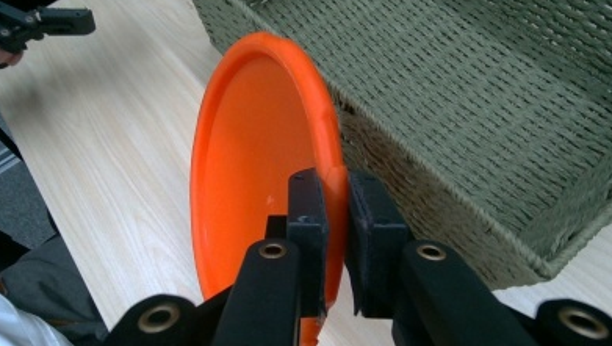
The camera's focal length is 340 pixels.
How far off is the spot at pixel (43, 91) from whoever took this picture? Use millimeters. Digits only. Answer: 411
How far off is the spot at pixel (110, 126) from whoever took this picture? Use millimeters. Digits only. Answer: 380
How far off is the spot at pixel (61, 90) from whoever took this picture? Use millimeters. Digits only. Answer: 409
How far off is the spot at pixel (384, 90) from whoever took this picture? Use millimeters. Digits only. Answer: 357
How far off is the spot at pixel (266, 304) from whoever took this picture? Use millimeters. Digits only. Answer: 56
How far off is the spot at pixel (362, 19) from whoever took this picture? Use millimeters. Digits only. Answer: 397
